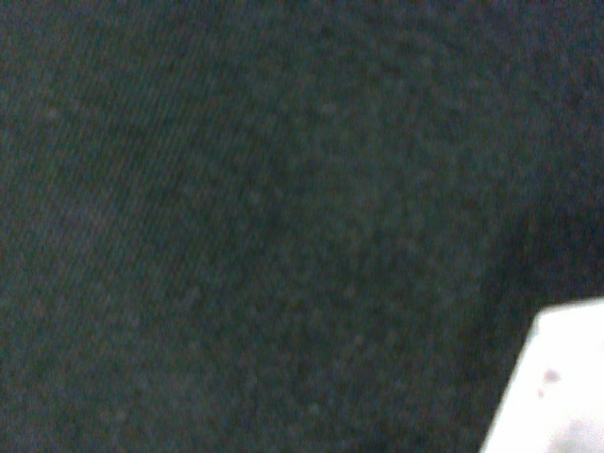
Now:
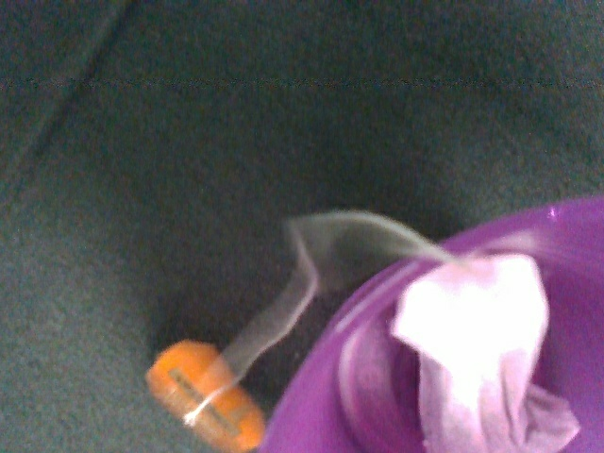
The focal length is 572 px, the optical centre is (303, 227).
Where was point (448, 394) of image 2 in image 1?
out of view
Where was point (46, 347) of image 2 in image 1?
out of view
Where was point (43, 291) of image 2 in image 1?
out of view
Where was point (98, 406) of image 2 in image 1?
out of view
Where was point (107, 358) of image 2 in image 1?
out of view
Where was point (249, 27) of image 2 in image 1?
out of view
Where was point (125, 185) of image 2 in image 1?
out of view
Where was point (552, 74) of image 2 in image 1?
out of view
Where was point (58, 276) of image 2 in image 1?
out of view
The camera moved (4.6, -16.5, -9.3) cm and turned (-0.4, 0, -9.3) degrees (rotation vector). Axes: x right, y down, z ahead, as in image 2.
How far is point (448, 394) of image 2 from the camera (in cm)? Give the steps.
Same point in image 1: out of view, so can't triangulate
Depth by eye: about 11.1 cm
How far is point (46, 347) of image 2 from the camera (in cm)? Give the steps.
Same point in image 1: out of view, so can't triangulate
Depth by eye: about 13.9 cm
